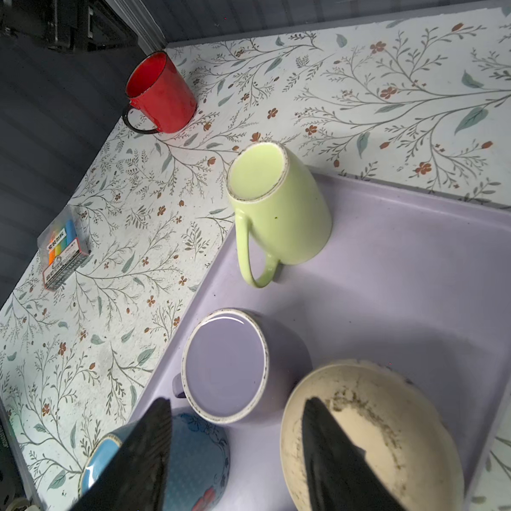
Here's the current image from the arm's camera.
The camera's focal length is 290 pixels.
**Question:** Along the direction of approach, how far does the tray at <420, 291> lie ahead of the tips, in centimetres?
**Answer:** 13.5

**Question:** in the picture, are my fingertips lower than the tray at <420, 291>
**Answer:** yes

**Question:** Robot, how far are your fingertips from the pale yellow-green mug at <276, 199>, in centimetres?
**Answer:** 15.9

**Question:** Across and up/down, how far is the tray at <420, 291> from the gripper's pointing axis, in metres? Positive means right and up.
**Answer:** +0.156, -0.050

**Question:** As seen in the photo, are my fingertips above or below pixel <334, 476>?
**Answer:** above

